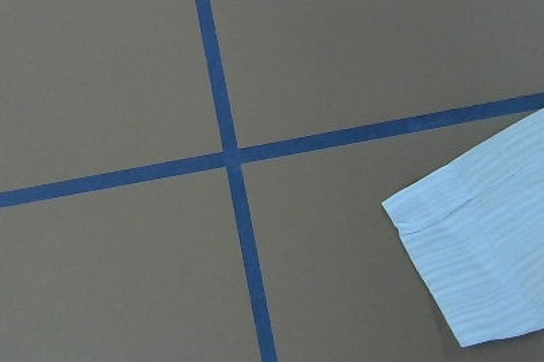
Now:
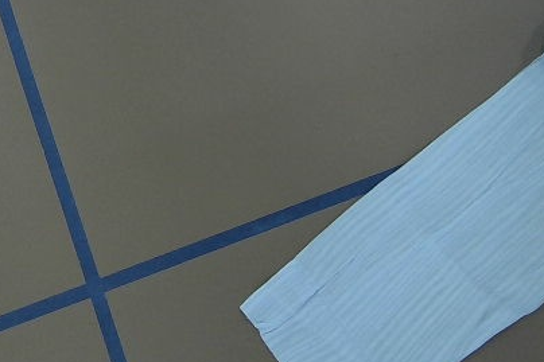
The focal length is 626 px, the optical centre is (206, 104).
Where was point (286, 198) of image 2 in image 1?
[451, 99]
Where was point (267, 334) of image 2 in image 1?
[407, 235]
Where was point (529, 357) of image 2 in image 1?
out of view
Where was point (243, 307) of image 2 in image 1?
[385, 203]
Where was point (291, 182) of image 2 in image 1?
[459, 83]
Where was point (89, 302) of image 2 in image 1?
[224, 170]
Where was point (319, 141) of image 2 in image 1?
[498, 44]
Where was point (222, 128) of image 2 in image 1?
[393, 13]
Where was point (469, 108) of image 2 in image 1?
out of view
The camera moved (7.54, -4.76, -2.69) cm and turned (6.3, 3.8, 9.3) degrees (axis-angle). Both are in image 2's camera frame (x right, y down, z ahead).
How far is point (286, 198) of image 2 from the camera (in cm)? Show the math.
Same point in image 1: (451, 99)
Lens distortion: small
With the camera's turn undone = (451, 99) rotated by (-6.3, -3.8, -9.3) degrees = (406, 132)
Disparity in x = 406 - 286 = 120 px
Pixels from centre = 406 - 206 = 200 px
Depth = (focal length · move right - pixels from centre · move ahead) / disparity = (626 · 7.54 - 200 · (-2.69)) / 120 = (4720.04 - (-538)) / 120 = 5258.04 / 120 = 43.8 cm
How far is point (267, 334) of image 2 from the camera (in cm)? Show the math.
Same point in image 1: (407, 235)
Lens distortion: small
With the camera's turn undone = (407, 235) rotated by (-6.3, -3.8, -9.3) degrees = (391, 274)
Disparity in x = 391 - 267 = 124 px
Pixels from centre = 391 - 206 = 185 px
Depth = (focal length · move right - pixels from centre · move ahead) / disparity = (626 · 7.54 - 185 · (-2.69)) / 124 = (4720.04 - (-497.65)) / 124 = 5217.69 / 124 = 42.1 cm
